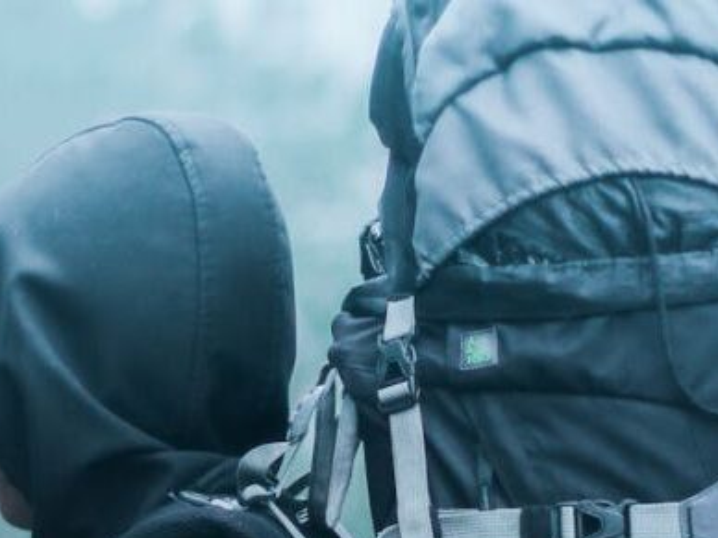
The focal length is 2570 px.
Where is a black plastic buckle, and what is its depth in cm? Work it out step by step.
Location: (594, 525)
Edge pixels: (554, 529), (630, 522)
Apparent size = sqrt((630 - 554)^2 + (529 - 522)^2) = 76 px
Real size: about 4.5 cm
Depth = focal length * real size / apparent size = 2570 * 4.5 / 76 = 152.2 cm
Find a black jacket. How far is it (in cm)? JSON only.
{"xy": [102, 442], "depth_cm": 177.4}
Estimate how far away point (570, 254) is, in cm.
155.1
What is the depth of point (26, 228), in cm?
182.5
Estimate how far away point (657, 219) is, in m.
1.546
